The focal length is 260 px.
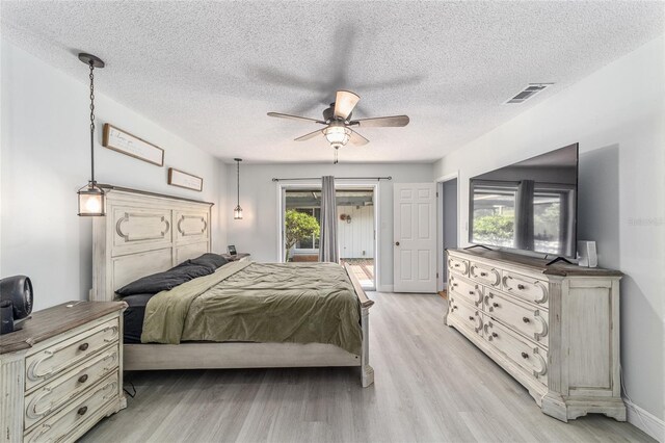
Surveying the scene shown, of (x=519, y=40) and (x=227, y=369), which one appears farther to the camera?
(x=227, y=369)

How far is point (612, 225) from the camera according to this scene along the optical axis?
6.14ft

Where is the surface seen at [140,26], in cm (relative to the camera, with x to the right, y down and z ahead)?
(-110, -112, 151)

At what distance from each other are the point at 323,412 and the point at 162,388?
1329 mm

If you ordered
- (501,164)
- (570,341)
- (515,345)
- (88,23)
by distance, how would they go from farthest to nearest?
(501,164) > (515,345) > (570,341) > (88,23)

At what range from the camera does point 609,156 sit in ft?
6.23

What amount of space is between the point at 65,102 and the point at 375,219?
430 centimetres

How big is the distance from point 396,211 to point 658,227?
3.39m

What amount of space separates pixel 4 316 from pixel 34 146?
3.74 feet

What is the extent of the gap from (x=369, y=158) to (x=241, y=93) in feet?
8.95

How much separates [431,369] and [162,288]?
2.46m

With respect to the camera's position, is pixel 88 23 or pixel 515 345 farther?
pixel 515 345

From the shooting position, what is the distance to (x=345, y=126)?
2.23 metres

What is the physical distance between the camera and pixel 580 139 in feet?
7.01

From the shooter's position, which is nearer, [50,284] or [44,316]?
[44,316]

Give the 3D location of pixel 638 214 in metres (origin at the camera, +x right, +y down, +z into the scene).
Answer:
(1.99, -0.04, 1.72)

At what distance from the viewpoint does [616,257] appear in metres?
1.84

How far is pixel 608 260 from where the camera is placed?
6.21 ft

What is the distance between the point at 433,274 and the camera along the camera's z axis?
4859 millimetres

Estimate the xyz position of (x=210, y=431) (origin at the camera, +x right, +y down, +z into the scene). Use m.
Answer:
(-0.78, 1.33, 1.68)

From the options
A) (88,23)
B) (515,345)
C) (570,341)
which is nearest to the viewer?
(88,23)

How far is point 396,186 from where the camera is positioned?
16.1 feet

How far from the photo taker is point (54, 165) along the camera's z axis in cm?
190
